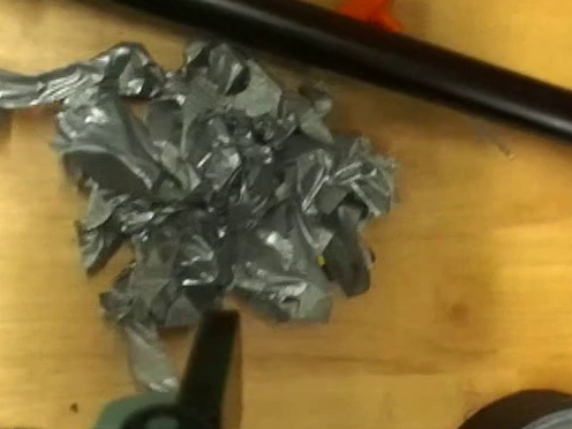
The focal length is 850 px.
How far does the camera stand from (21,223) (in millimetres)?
397

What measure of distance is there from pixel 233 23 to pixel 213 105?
0.129 ft

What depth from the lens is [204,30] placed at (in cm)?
38.8

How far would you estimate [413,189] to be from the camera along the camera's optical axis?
0.441 m

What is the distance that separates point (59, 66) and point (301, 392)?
0.650 ft

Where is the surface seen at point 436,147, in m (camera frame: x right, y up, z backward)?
(0.079, 0.035, -0.444)

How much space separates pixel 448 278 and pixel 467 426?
0.257ft

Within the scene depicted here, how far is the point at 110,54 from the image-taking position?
37.3 cm

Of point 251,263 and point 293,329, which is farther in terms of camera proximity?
point 293,329

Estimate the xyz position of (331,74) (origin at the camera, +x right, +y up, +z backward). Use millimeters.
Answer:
(23, 71, -430)

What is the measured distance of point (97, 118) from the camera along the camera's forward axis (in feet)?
1.166

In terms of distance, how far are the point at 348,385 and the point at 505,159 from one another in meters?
0.147

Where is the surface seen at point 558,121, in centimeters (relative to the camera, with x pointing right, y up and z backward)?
(13.3, 4.5, -41.1)

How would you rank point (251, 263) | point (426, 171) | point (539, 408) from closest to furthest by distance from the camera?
point (251, 263) < point (539, 408) < point (426, 171)

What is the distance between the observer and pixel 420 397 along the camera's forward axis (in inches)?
17.37

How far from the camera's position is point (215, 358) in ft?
0.445

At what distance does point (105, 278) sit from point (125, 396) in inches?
2.25

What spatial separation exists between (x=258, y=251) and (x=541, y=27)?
0.205 m

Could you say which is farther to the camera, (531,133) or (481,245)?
(481,245)

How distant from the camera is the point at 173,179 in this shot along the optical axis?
1.190 ft

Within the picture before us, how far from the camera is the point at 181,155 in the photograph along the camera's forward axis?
1.177ft

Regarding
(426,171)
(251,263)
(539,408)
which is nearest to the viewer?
(251,263)

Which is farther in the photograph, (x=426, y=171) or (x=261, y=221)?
(x=426, y=171)
